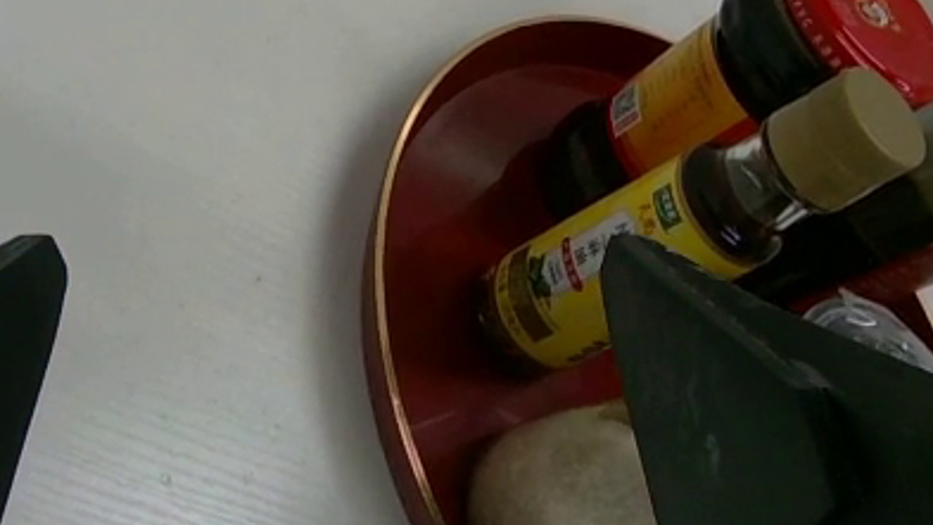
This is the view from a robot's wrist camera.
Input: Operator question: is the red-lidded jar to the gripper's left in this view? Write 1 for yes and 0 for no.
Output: 0
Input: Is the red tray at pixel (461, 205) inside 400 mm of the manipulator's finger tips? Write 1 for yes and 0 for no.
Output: 1
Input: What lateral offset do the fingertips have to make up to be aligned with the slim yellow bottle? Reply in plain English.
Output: From here, 101 mm to the right.
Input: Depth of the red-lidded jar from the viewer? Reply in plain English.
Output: The camera is 273 mm from the red-lidded jar.
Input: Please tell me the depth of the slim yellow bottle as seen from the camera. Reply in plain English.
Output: Somewhere near 244 mm.
